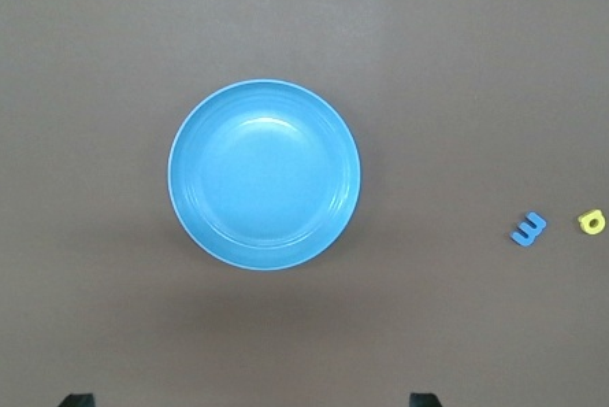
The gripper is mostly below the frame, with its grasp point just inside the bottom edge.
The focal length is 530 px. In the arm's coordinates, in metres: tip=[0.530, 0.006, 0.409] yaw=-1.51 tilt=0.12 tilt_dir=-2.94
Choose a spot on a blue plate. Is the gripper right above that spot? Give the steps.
Blue plate: at (263, 174)
Spot straight below the gripper: (271, 184)
Error right in the image ≈ -0.008 m
Error up in the image ≈ 0.011 m
Image right, in the arm's axes = (cos(yaw), sin(yaw)) = (cos(-1.51), sin(-1.51)) = (0.061, -0.998)
Image up, in the arm's axes = (-sin(yaw), cos(yaw)) = (0.998, 0.061)
Move = error right · image right + error up · image up = -0.008 · (0.061, -0.998) + 0.011 · (0.998, 0.061) = (0.010, 0.009) m
Goal = tip + move = (0.530, 0.006) + (0.010, 0.009) = (0.540, 0.015) m
Distance to move = √(0.010² + 0.009²) = 0.013 m
Lined up (within 0.02 m)? 0.013 < 0.02, so yes
